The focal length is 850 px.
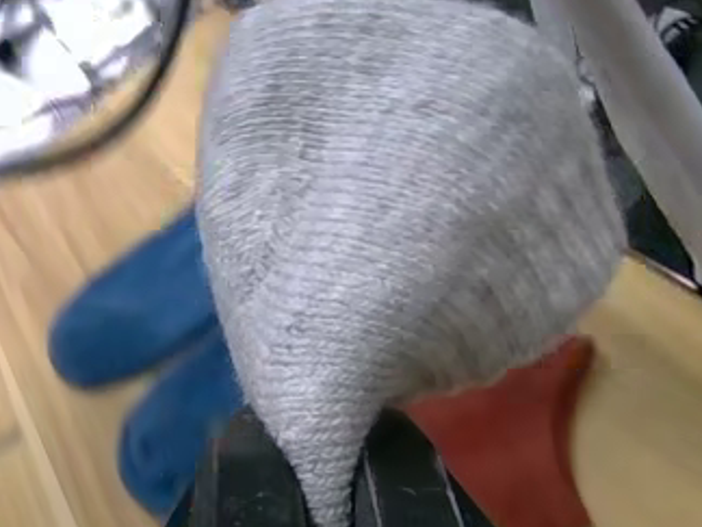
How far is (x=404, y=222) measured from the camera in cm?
8.3

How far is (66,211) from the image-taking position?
0.56 meters

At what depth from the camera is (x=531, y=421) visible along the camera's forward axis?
0.31 meters

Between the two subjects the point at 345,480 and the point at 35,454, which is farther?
the point at 35,454

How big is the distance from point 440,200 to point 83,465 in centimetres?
37.0

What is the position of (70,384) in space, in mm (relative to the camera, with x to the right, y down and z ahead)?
(-155, 67, 445)

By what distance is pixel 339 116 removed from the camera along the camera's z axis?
0.09 meters

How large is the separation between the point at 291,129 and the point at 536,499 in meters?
0.24

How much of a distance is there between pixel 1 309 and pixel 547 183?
19.50 inches

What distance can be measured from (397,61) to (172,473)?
12.18 inches

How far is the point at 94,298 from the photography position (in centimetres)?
45.1

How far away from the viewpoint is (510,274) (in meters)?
0.09

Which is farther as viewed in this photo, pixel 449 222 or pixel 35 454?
pixel 35 454

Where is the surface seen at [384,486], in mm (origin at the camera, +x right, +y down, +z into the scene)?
(3, 19, 72)

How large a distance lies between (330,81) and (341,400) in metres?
0.03

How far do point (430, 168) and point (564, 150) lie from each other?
15 millimetres

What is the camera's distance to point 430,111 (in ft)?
0.28

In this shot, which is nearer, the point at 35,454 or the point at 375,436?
the point at 375,436

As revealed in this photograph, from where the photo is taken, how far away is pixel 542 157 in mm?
88

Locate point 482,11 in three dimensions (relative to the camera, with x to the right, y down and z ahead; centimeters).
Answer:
(1.3, -2.5, 8.9)

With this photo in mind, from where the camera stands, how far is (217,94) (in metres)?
0.10
